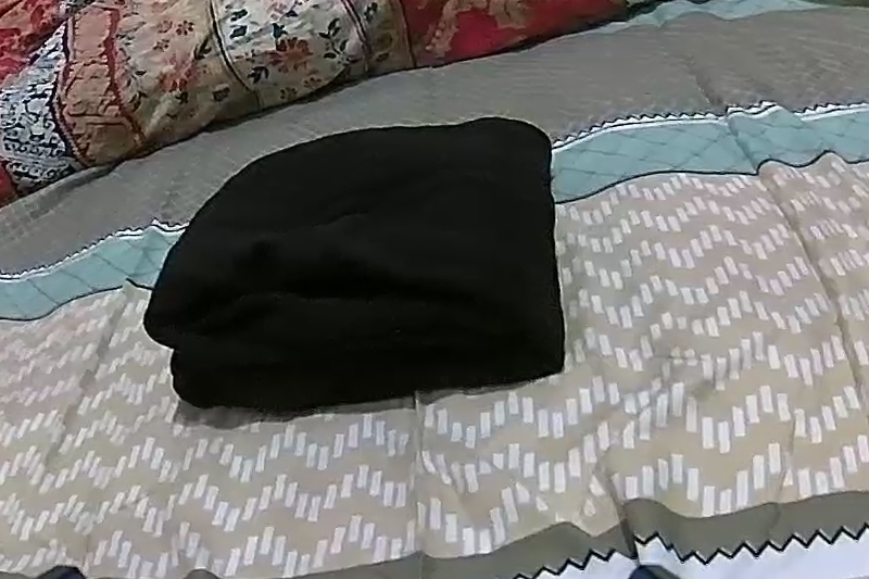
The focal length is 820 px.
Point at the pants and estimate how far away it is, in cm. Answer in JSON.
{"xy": [373, 276], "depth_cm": 36.2}
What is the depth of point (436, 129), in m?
0.471
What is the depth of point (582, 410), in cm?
35.1
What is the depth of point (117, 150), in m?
0.762
